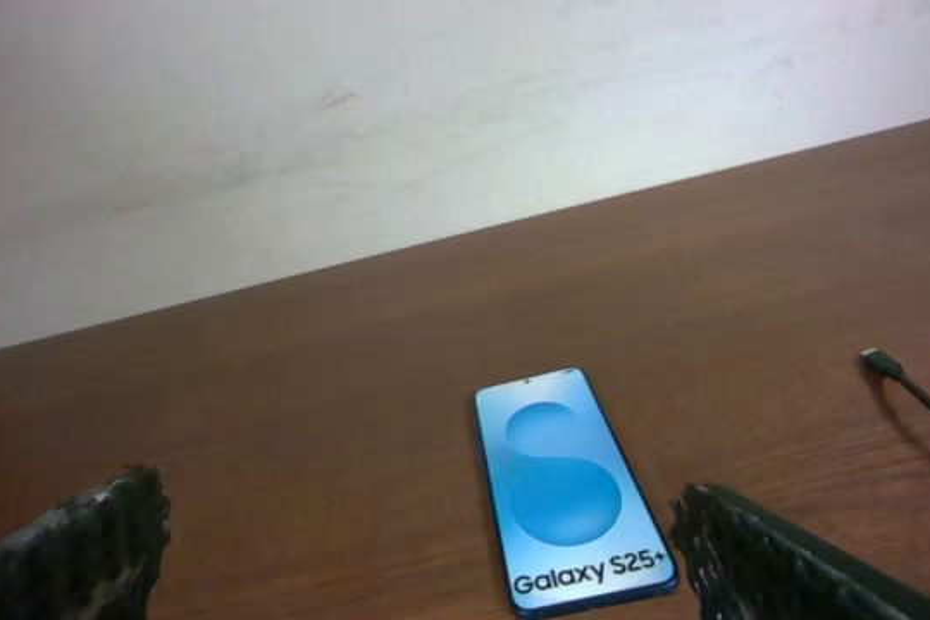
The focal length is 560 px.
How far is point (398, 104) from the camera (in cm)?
56.1
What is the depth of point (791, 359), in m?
0.345
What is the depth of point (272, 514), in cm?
33.9
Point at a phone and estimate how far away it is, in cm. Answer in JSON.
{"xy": [588, 557], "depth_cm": 25.6}
